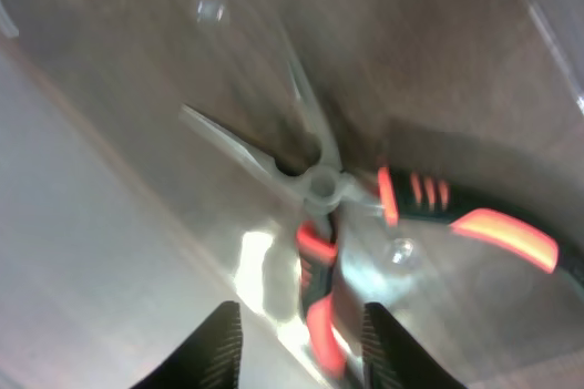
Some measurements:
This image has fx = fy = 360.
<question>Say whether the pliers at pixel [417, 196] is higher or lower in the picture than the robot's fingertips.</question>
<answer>Higher</answer>
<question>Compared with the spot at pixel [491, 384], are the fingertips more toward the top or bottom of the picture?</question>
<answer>Top</answer>
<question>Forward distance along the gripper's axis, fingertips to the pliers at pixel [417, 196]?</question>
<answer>4.2 cm</answer>
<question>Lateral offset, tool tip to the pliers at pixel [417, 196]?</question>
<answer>Right: 4.1 cm</answer>
